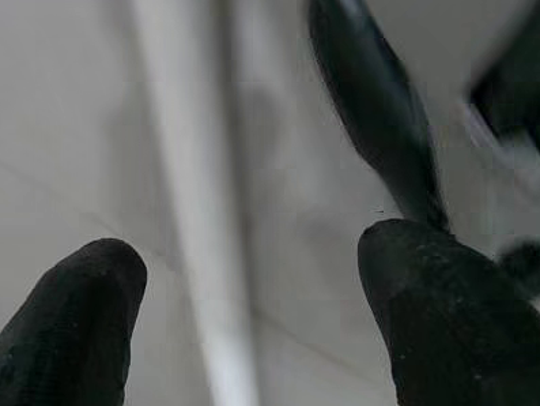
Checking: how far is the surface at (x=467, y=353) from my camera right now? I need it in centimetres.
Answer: 7.0 cm.
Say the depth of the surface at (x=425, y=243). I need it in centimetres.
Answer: 8.4 cm.
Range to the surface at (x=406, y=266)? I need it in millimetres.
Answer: 81 mm.
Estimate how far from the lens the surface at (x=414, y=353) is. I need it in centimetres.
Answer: 8.2 cm.
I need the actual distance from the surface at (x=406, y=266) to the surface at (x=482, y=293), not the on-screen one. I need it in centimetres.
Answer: 1.2 cm.
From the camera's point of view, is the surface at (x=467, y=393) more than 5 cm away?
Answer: Yes.
